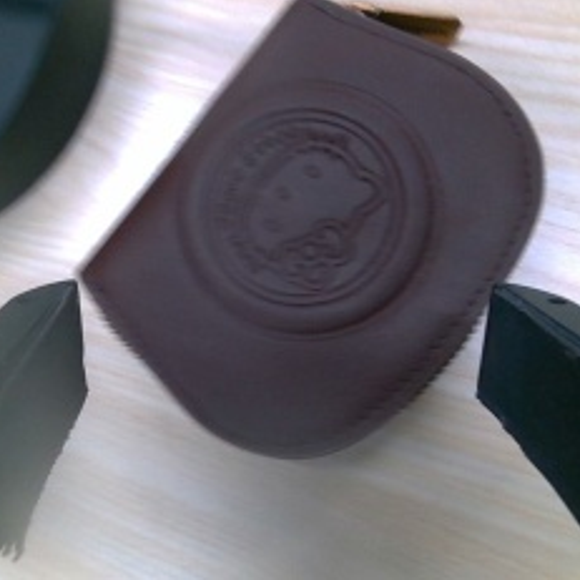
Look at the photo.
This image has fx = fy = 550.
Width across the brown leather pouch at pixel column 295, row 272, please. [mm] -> 105 mm
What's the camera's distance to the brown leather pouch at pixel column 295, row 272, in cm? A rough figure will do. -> 13 cm
